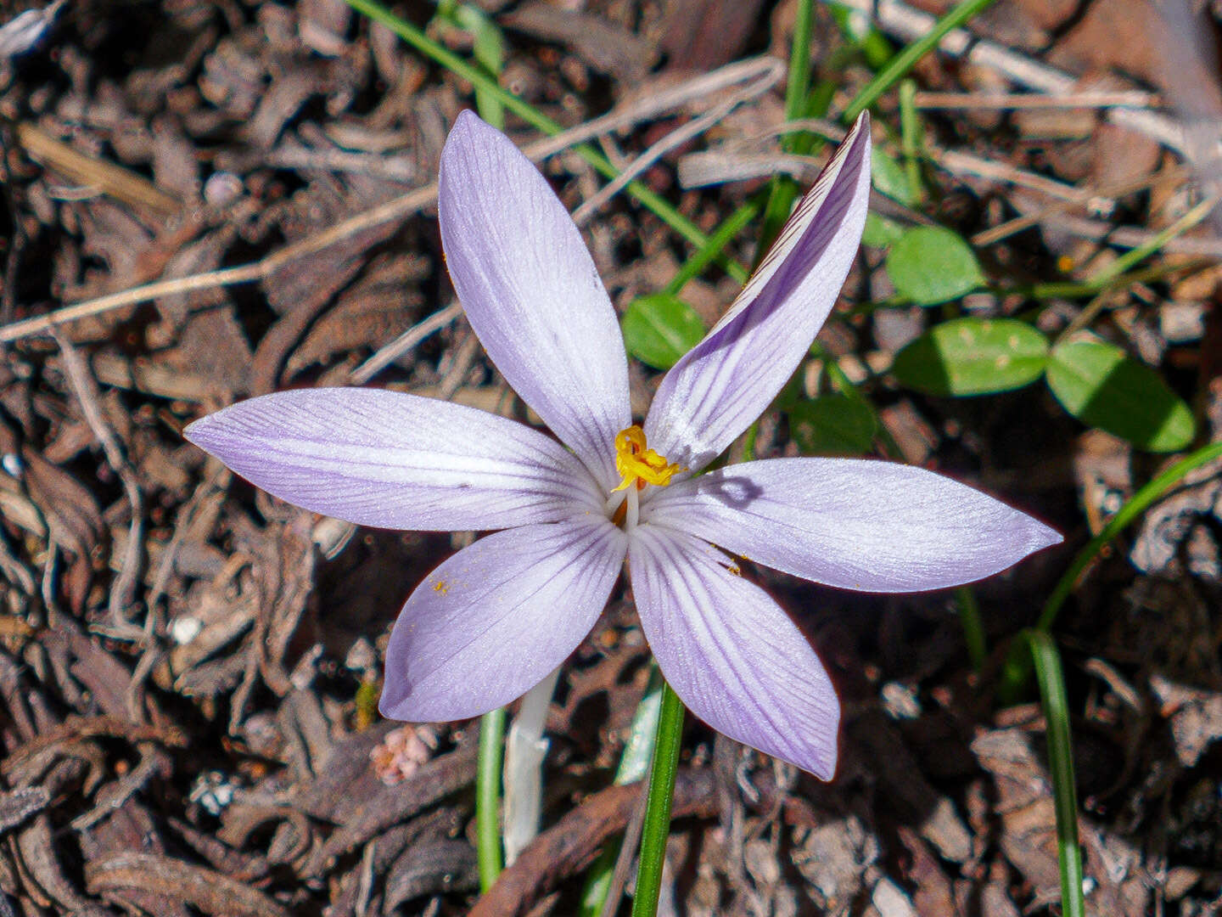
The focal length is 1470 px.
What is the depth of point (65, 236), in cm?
14.8
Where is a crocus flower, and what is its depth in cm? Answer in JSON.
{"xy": [621, 472], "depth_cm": 10.9}
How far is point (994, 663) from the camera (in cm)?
13.1
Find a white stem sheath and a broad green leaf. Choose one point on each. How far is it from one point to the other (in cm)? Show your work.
White stem sheath: at (525, 768), depth ≈ 11.8 cm
Broad green leaf: at (972, 357), depth ≈ 12.7 cm
Gap across the image ≈ 5.1 cm
Depth gap = 12.7 - 11.8 = 0.9 cm
Straight-line distance = √(gap across the image² + depth gap²) = √(5.1² + 0.9²) = 5.2 cm
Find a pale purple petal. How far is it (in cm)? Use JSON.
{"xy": [396, 458], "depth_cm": 10.3}
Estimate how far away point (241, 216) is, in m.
0.145
